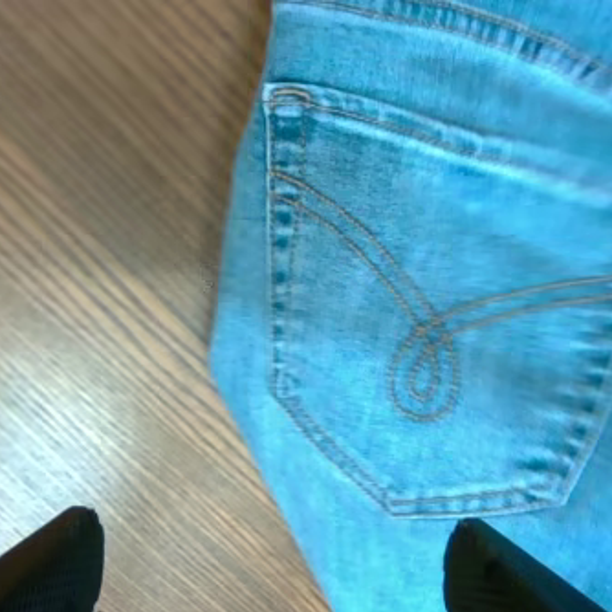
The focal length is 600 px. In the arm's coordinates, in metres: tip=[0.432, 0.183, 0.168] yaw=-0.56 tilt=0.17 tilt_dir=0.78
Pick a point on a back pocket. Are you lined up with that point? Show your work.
Back pocket: at (462, 330)
Spot straight below the gripper: (262, 295)
Error right in the picture ≈ 0.090 m
Error up in the picture ≈ -0.016 m
Picture right, in the arm's axes = (cos(yaw), sin(yaw)) = (cos(-0.56), sin(-0.56)) = (0.847, -0.531)
Picture up, in the arm's axes = (-sin(yaw), cos(yaw)) = (0.531, 0.847)
Move = error right * picture right + error up * picture up = 0.090 * (0.847, -0.531) + (-0.016) * (0.531, 0.847) = (0.068, -0.061) m
Target = tip + move = (0.432, 0.183) + (0.068, -0.061) = (0.500, 0.122) m
Length of the move = sqrt(0.068^2 + (-0.061)^2) = 0.091 m
Lined up (within 0.02 m)? 0.091 >= 0.02, so no
